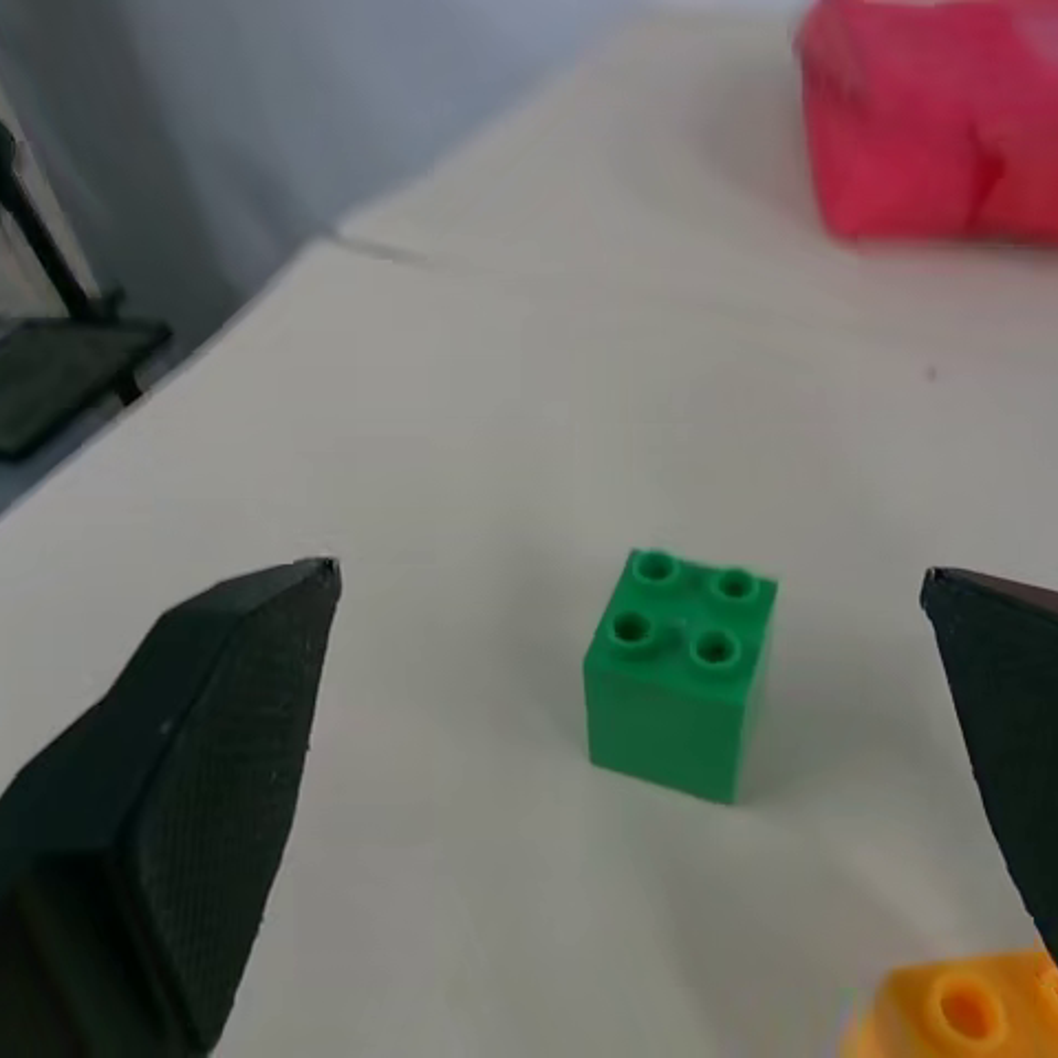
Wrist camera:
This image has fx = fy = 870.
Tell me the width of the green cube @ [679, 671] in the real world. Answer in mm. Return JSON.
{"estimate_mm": 29}
